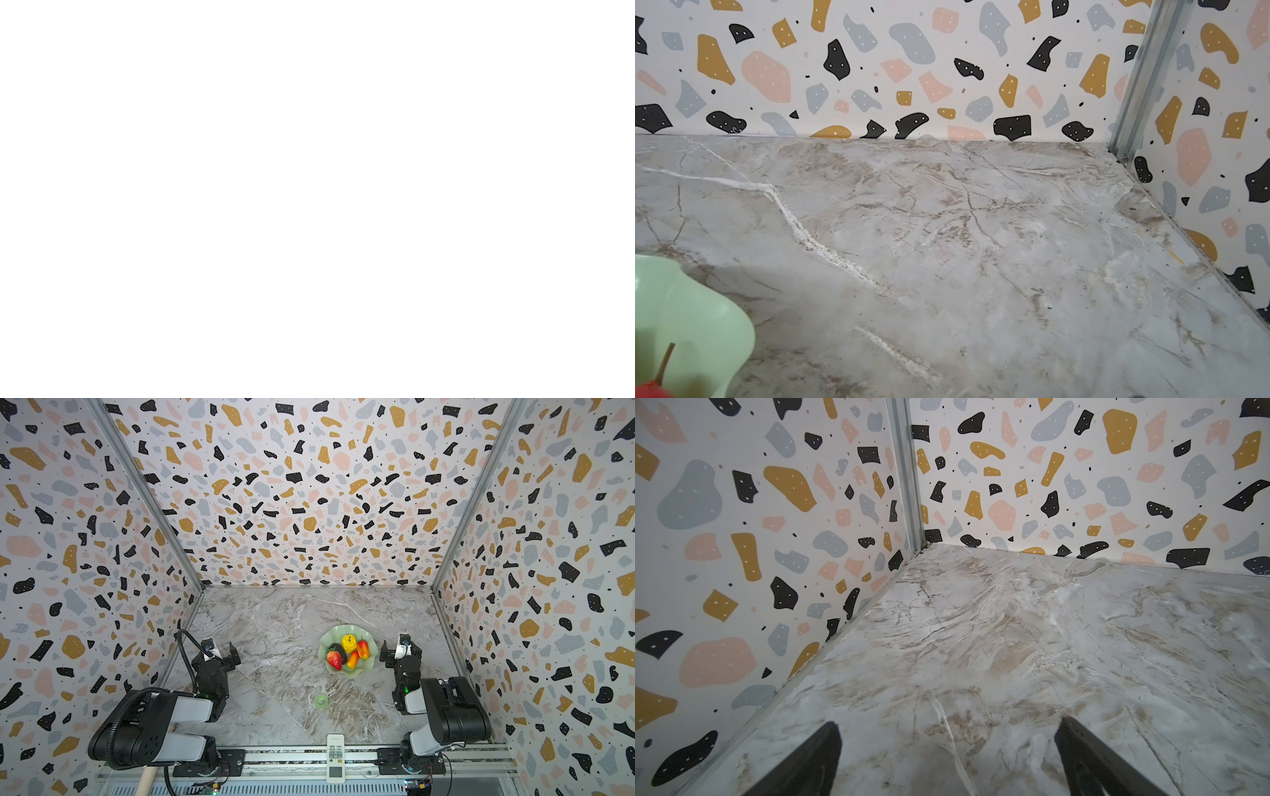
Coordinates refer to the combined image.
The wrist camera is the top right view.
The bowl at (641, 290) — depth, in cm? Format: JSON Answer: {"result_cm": 17.5}
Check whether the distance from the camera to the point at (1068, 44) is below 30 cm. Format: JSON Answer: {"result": false}
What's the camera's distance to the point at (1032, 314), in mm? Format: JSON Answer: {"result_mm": 239}
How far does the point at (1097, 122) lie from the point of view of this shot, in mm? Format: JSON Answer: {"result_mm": 506}
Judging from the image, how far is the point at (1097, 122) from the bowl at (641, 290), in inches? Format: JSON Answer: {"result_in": 20.6}
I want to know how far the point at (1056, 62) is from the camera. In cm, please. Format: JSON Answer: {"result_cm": 46.0}
